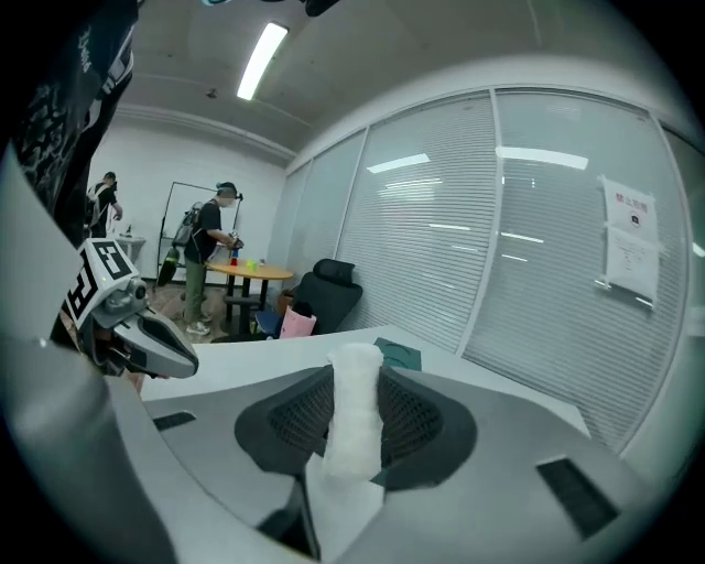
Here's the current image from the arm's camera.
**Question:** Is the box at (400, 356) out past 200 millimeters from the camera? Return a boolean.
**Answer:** True

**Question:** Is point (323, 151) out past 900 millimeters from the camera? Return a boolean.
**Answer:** True

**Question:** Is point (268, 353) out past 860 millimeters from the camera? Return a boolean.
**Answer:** False

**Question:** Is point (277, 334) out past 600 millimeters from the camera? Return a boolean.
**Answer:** True

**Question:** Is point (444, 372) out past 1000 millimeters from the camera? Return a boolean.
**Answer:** False

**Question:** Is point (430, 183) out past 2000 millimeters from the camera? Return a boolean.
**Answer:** False

